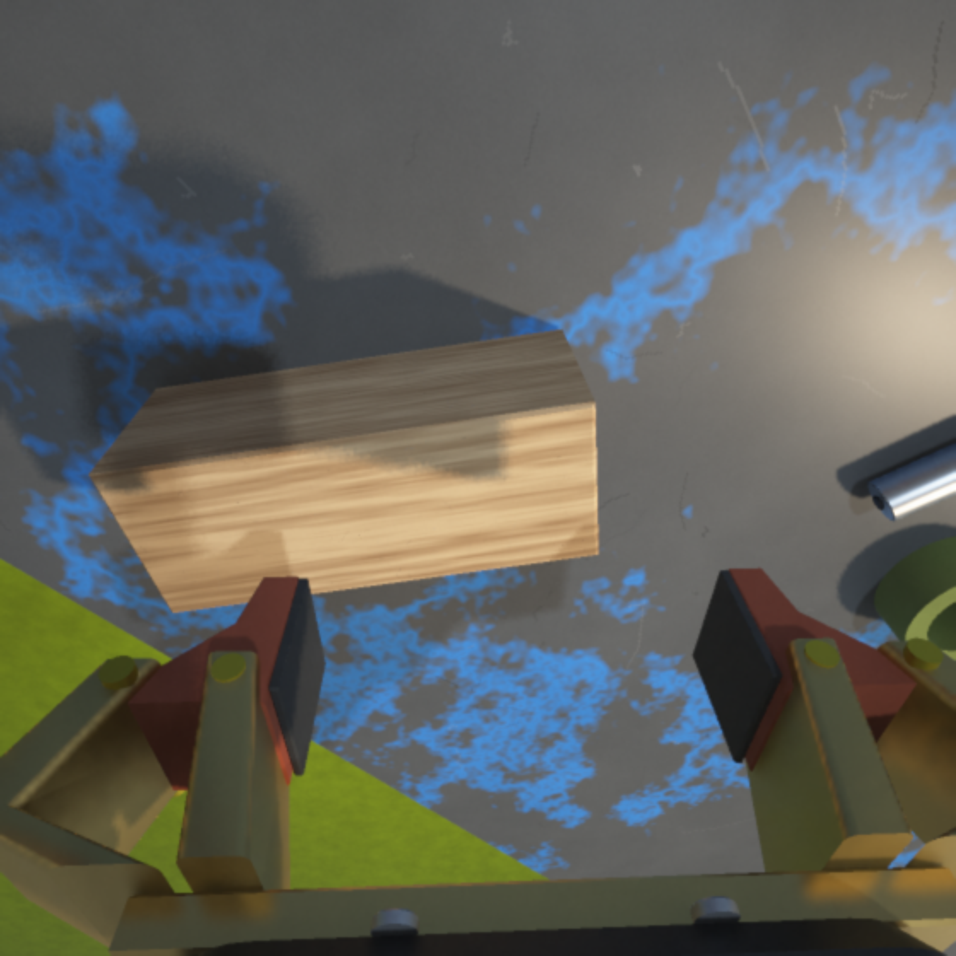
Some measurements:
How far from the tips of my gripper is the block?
1.9 inches in a straight line.
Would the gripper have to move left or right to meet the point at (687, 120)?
Right.
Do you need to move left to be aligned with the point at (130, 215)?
yes
